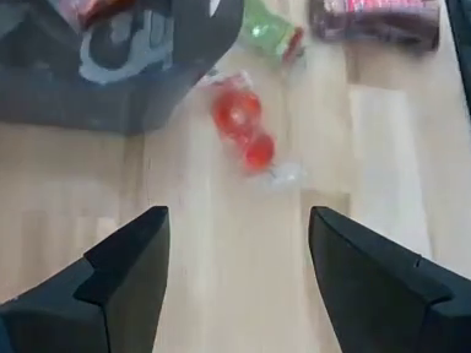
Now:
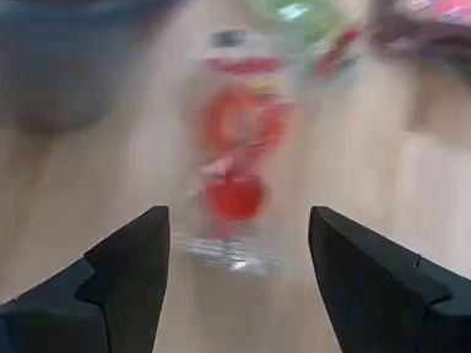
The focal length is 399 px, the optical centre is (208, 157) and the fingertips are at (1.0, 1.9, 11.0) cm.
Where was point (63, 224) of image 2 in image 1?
[162, 184]
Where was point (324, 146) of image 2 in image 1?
[299, 108]
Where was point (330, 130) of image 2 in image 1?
[300, 97]
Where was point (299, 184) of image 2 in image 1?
[290, 135]
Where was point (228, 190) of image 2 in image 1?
[247, 148]
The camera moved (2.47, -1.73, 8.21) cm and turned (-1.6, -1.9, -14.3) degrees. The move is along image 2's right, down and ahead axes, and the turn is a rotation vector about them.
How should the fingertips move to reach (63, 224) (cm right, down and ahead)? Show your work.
Same point in image 1: (162, 184)
Lens distortion: small
With the camera's turn undone = (162, 184) rotated by (1.6, 1.9, 14.3) degrees = (171, 162)
Parallax in x = 171 - 63 = 108 px
Pixels from centre = 171 - 208 = -37 px
Depth = (focal length * move right - pixels from centre * move ahead) / parallax = (399 * 2.47 - (-37) * 8.21) / 108 = (985.53 - (-303.77)) / 108 = 1289.3 / 108 = 11.9 cm
Right of the camera = (x - centre x) * depth / focal length = (63 - 208) * 11.9 / 399 = -4.3 cm
Down from the camera = (y - centre y) * depth / focal length = (224 - 157) * 11.9 / 399 = 2.0 cm
Offset = (right, down, depth) - fingertips = (-4.3, 2.0, 11.9) - (1.0, 1.9, 11.0) = (-5.3, 0.1, 0.9) cm
Would closing now pinch that exact spot? no
